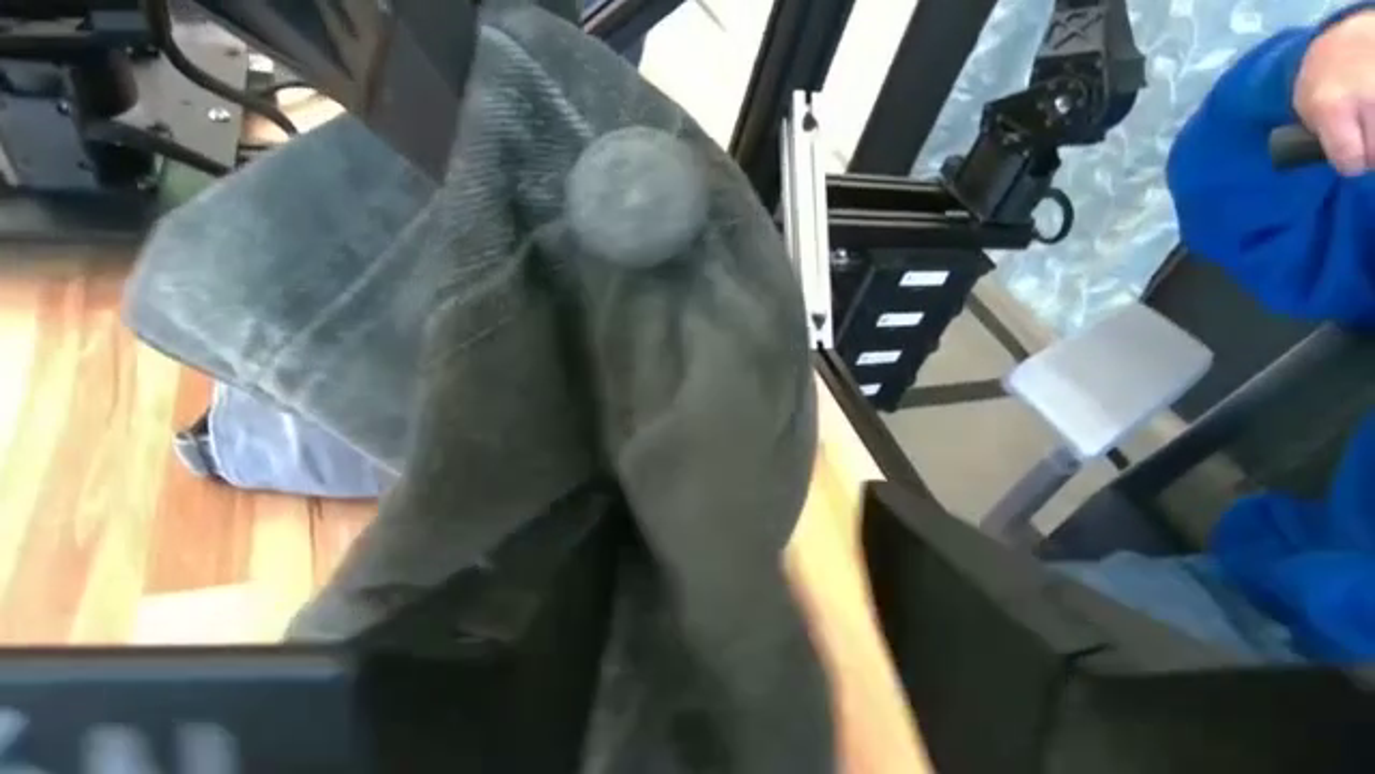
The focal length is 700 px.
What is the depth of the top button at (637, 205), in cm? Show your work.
Real size ≈ 1.9 cm
Edge pixels: (637, 127), (637, 269)
Size in the image = 269 - 127 = 142 px
Distance = focal length × real size / size in the image = 700 × 1.9 / 142 = 9.4 cm
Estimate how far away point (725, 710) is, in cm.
9.4
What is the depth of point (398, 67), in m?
0.09
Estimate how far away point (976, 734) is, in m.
0.07
